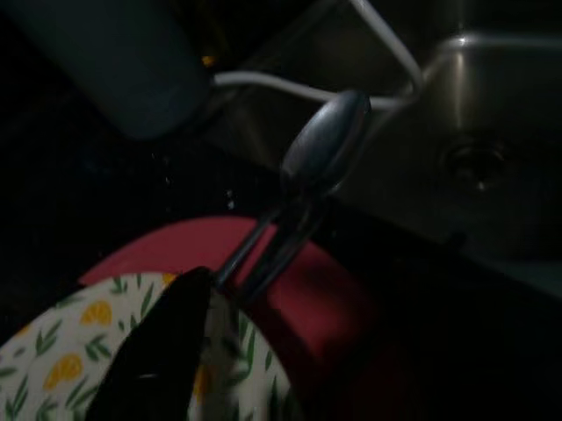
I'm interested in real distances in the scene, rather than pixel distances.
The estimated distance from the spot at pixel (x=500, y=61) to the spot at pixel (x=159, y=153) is 48.2 centimeters.
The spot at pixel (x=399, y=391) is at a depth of 12.4 centimeters.
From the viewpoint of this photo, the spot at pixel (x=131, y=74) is 29.4 centimeters away.
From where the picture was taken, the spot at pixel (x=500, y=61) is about 49.9 centimeters away.
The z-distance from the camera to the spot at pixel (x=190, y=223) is 20.4 centimeters.
